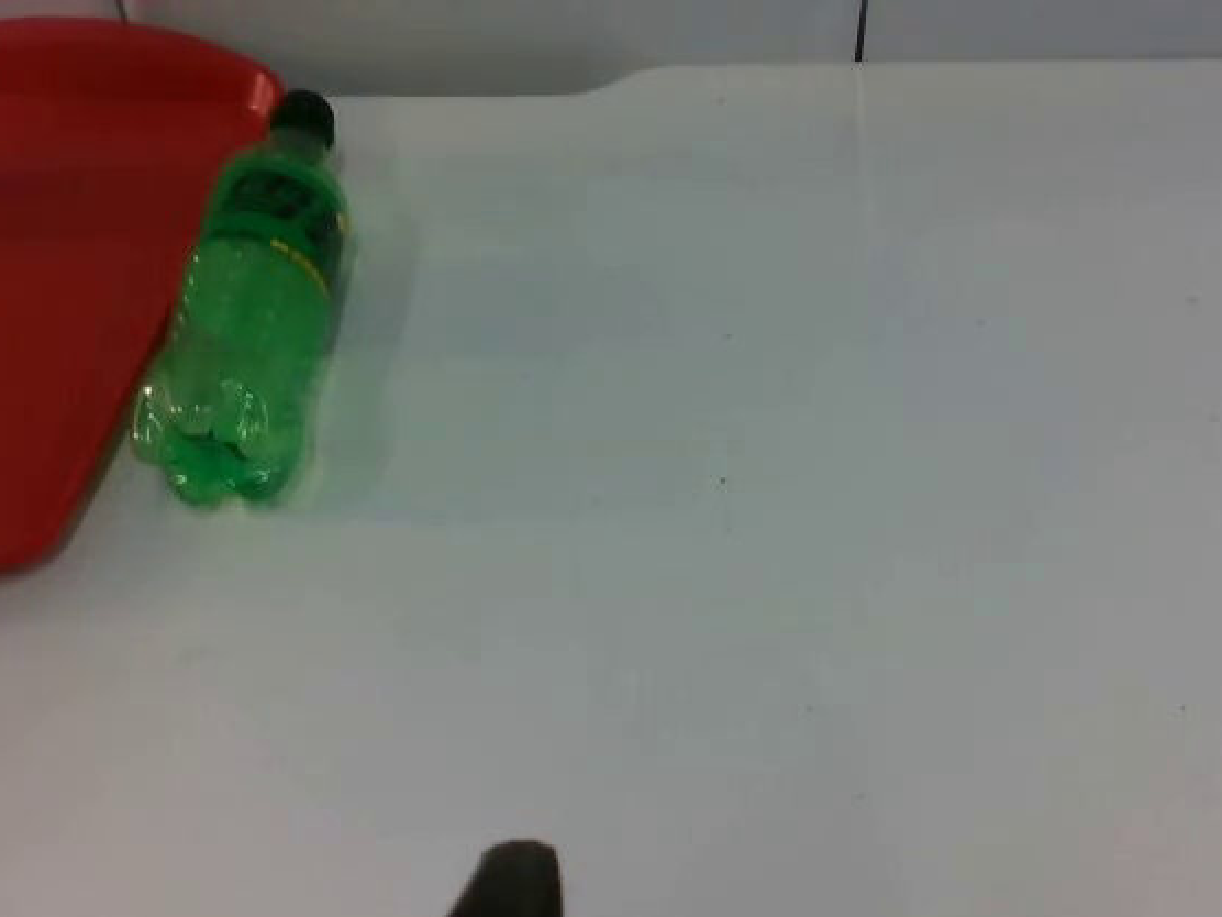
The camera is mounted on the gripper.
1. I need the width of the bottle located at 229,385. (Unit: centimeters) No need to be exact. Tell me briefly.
Looks like 6 centimetres.
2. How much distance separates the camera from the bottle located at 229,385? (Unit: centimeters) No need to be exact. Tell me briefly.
Depth: 51 centimetres.
